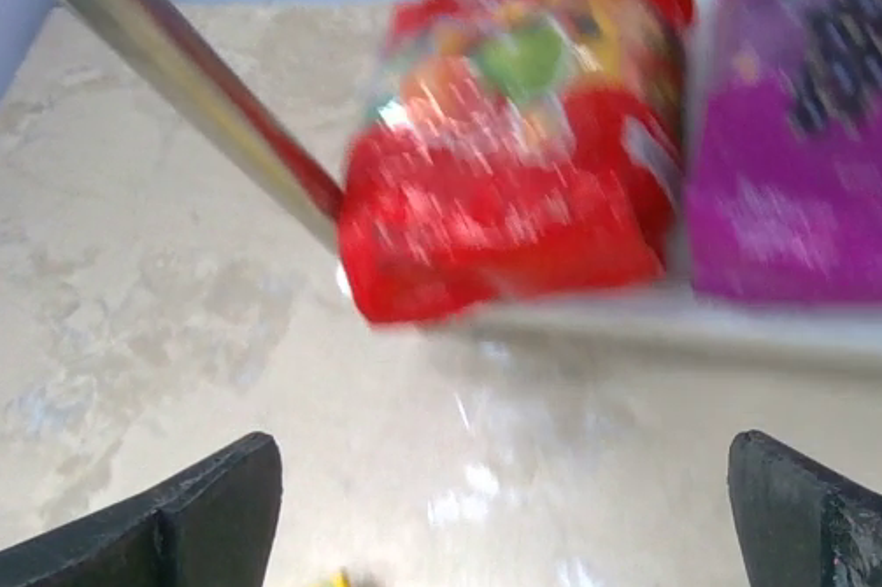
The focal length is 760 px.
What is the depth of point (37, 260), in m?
0.566
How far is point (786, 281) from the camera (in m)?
0.265
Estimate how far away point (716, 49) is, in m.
0.284
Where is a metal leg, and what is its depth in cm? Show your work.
Position in the image: (155, 49)
Edge pixels: (163, 94), (209, 46)
Span in the image = sqrt((209 - 163)**2 + (94 - 46)**2) = 66 px
Physical span ~ 2.2 cm
Distance from the camera = focal length * physical span / span in the image = 760 * 2.2 / 66 = 25.3 cm
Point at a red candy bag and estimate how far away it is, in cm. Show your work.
Position in the image: (516, 144)
Edge pixels: (363, 129), (679, 129)
Span in the image = 679 - 363 = 316 px
Physical span ~ 12.9 cm
Distance from the camera = focal length * physical span / span in the image = 760 * 12.9 / 316 = 31.0 cm
